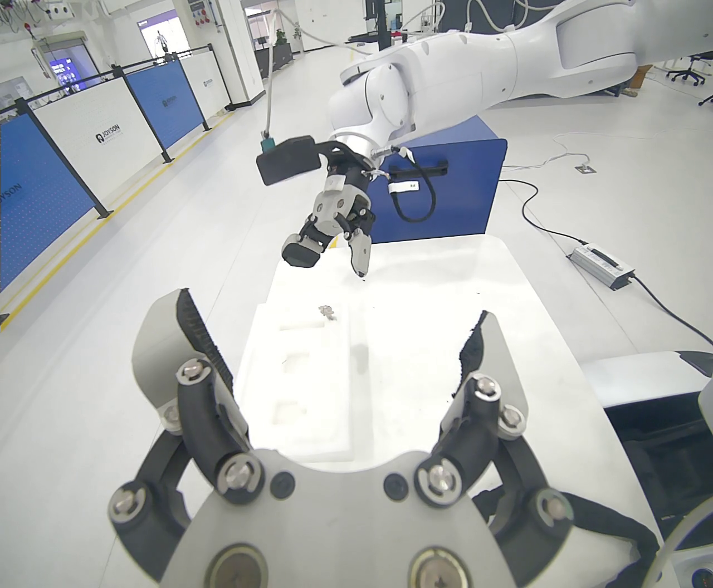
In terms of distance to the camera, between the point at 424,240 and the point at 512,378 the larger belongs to the point at 424,240.
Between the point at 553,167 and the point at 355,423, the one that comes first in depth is the point at 355,423.
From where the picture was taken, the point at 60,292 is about 76.2in away.
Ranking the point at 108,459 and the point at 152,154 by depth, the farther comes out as the point at 152,154.
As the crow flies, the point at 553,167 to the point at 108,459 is 132.6in.
